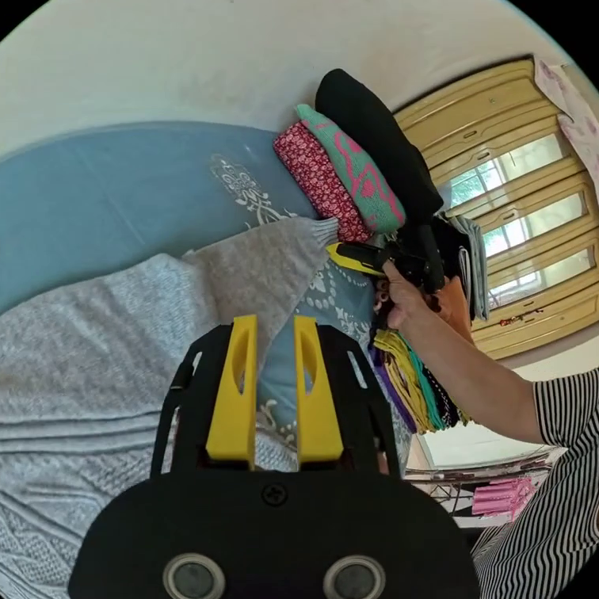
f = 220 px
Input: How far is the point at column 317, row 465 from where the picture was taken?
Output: 2 in
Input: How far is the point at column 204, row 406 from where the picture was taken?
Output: 3 in
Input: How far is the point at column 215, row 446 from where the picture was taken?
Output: 2 in
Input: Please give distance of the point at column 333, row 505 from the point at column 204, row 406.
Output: 2 in
